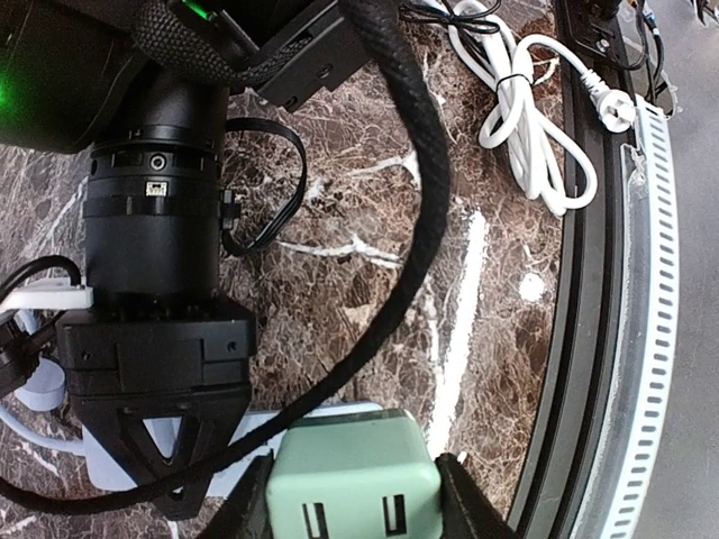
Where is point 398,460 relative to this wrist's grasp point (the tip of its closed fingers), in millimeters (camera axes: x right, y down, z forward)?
(8, -11, -13)

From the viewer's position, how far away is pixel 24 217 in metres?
0.219

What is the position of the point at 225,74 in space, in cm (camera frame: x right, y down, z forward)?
(-3.7, -5.8, 10.1)

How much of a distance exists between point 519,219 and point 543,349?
0.086 meters

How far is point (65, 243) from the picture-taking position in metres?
0.217

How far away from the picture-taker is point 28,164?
227mm

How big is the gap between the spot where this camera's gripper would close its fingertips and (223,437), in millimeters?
65

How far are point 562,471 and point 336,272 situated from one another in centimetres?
20.0

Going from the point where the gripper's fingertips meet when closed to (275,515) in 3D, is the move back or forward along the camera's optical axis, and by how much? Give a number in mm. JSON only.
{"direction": "back", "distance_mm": 19}

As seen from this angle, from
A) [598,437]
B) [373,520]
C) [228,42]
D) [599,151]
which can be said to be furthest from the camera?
[599,151]

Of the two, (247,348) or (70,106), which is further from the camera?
(247,348)

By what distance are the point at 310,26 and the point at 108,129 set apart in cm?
7.7

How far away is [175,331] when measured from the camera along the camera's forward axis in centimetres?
10.8

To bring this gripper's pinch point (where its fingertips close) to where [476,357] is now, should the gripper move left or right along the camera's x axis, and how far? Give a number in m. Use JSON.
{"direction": "right", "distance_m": 0.074}

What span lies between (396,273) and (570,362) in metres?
0.132

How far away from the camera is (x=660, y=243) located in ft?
0.785

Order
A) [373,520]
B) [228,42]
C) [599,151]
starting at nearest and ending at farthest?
[373,520] < [228,42] < [599,151]

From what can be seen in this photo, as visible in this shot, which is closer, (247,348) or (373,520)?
(373,520)

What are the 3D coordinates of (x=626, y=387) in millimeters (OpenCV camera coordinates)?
(196, 83, 216)

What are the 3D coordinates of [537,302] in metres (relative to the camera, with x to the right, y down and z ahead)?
(0.120, 0.020, 0.227)

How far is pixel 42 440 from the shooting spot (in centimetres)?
17.3

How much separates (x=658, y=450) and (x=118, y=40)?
386 millimetres

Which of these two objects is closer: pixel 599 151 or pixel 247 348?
pixel 247 348

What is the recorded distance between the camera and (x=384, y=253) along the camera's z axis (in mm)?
228

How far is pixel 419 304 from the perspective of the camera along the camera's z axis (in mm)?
222

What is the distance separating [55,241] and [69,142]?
0.177 m

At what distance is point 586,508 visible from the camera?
0.199m
